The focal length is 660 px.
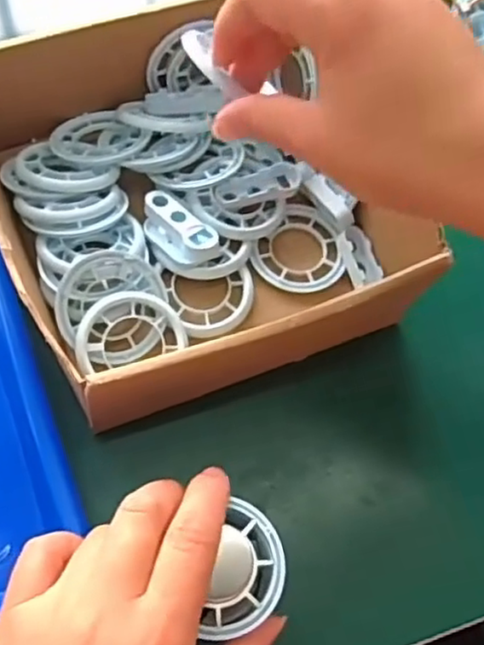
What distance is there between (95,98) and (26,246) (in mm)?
104

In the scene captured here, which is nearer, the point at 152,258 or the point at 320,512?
the point at 320,512

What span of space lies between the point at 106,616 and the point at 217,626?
0.180 ft

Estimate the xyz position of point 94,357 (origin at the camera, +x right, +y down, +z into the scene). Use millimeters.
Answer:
(-76, 18, 331)

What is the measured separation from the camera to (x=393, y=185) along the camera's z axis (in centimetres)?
24.9

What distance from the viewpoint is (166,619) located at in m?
0.219

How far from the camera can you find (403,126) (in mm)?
233

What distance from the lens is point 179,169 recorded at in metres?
0.387

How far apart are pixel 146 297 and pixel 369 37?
166 millimetres

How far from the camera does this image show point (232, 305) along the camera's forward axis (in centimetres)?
36.2

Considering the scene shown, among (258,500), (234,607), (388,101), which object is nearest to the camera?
(388,101)

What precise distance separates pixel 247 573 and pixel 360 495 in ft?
0.312

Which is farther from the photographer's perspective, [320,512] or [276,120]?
[320,512]

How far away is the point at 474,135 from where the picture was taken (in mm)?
225

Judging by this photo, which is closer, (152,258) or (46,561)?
(46,561)

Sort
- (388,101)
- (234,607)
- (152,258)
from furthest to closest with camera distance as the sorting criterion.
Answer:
(152,258) > (234,607) > (388,101)

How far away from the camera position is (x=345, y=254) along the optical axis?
1.252ft

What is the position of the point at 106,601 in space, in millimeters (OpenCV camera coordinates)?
(-47, 96, 222)

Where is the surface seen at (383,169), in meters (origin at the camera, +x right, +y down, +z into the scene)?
(0.050, -0.055, 0.246)

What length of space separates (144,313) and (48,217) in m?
0.072

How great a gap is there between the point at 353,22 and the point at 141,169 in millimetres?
171

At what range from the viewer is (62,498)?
0.291 metres

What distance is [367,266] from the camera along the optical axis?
1.259 feet
